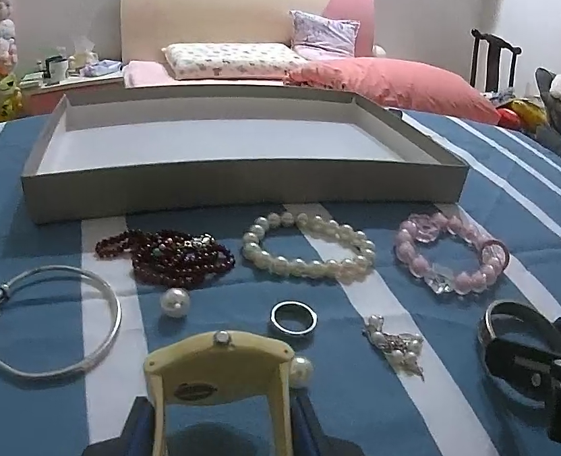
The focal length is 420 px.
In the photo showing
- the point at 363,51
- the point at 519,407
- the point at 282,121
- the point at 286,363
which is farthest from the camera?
the point at 363,51

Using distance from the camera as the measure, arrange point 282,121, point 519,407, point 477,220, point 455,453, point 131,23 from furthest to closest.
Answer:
point 131,23, point 282,121, point 477,220, point 519,407, point 455,453

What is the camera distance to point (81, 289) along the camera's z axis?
18.7 centimetres

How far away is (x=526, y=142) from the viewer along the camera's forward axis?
25.36 inches

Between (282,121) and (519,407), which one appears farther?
(282,121)

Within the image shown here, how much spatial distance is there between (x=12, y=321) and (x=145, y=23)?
2.164 metres

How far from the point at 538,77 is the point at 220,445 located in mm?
2502

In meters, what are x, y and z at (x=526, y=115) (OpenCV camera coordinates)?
(1.452, -0.720, 2.072)

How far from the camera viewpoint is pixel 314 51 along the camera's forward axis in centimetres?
216.1

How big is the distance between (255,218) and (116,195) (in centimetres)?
8.7

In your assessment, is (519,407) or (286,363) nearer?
(286,363)

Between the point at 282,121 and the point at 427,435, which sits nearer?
the point at 427,435

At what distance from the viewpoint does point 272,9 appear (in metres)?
2.128

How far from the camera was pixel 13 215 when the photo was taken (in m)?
0.237

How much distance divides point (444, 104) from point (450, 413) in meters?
1.411

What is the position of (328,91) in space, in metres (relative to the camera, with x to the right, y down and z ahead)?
(0.058, -0.161, 0.466)

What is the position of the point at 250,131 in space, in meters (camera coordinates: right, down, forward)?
(-0.027, -0.094, 0.397)

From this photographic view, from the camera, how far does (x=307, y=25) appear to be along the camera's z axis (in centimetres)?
215.6

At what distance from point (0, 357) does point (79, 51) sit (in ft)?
7.212

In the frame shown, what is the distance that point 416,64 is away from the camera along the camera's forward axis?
149.4 centimetres

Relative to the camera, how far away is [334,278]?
0.222 metres

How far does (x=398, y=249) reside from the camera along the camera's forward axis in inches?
9.70

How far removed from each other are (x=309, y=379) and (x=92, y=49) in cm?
225.8
